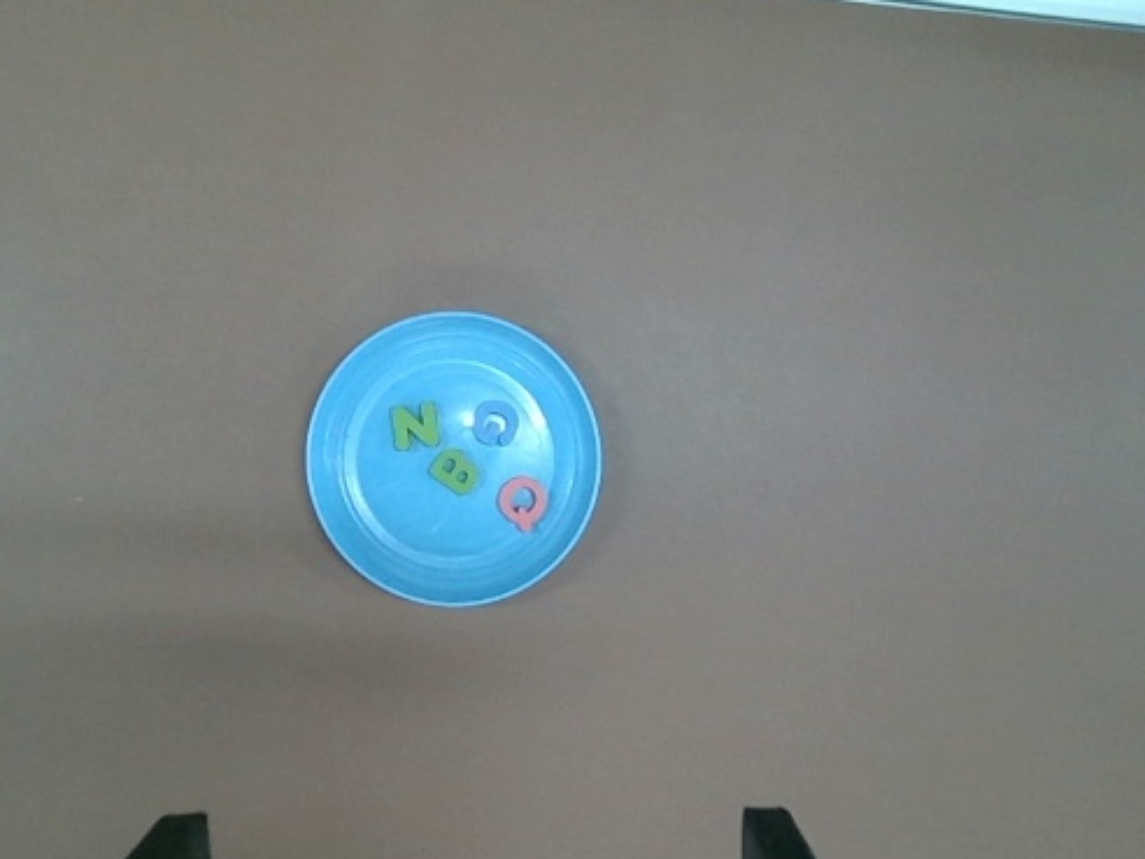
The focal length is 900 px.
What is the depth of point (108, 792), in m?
0.632
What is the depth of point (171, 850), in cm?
13.4
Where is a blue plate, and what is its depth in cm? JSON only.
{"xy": [454, 452], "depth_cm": 62.5}
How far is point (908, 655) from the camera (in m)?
0.649
